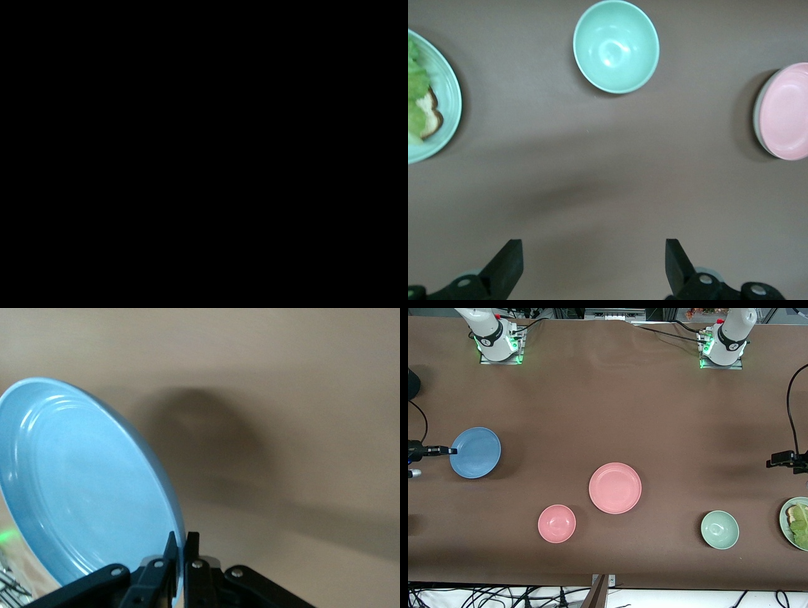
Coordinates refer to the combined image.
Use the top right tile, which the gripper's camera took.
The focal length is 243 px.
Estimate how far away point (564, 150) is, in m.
0.43
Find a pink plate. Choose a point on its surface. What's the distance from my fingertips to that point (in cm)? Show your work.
Where the fingertips would meet: pixel (594, 244), depth ≈ 16.4 cm
Pink plate: pixel (786, 112), depth ≈ 51.6 cm
Forward = object depth − fingertip depth = 51.6 − 16.4 = 35.2 cm
Right of the fingertips ≈ 39.0 cm
Down from the fingertips ≈ -14.8 cm
Total distance = √(forward² + right² + down²) = √(35.2² + 39.0² + (-14.8)²) = 54.6 cm
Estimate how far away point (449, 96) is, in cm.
36.8
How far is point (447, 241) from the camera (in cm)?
41.3
